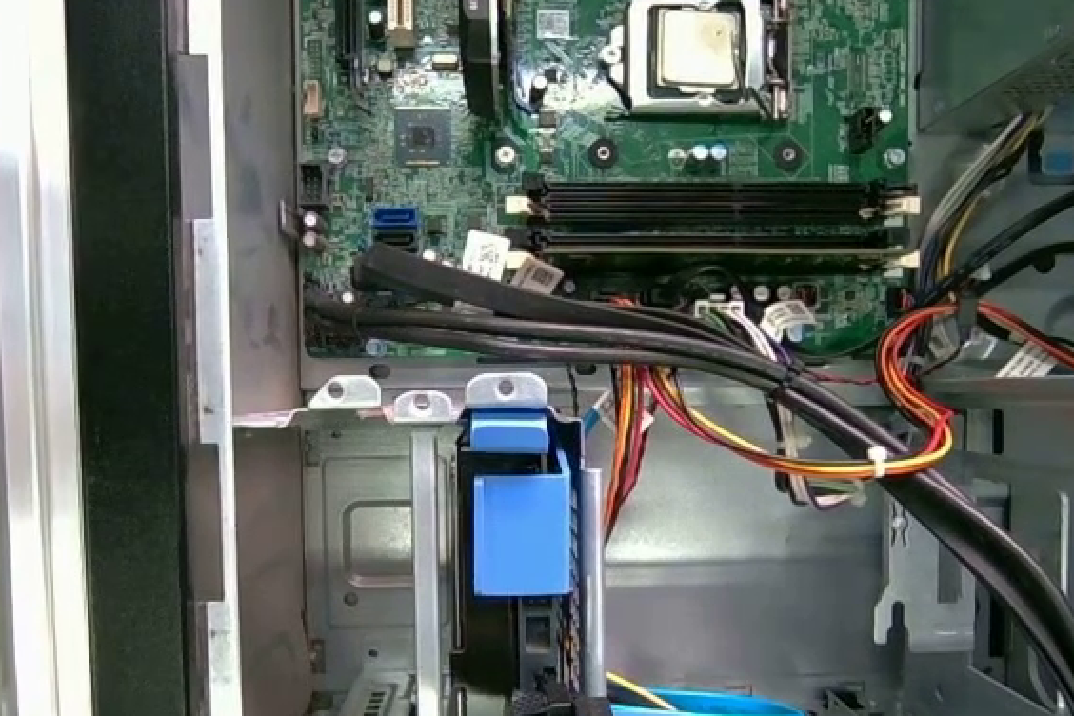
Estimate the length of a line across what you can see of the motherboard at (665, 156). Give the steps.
True size ≈ 24.3 cm
Endpoints: (299, 156), (909, 156)
Size in pixels = 909 - 299 = 610 px
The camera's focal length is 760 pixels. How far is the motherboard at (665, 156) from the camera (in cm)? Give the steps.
Depth = focal length · true size / size in pixels = 760 · 24.3 / 610 = 30.3 cm
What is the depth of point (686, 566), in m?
0.322
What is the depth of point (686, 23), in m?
0.290
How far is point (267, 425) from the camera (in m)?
0.158
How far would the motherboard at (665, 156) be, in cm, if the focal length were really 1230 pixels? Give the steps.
Depth = focal length · true size / size in pixels = 1230 · 24.3 / 610 = 49.0 cm
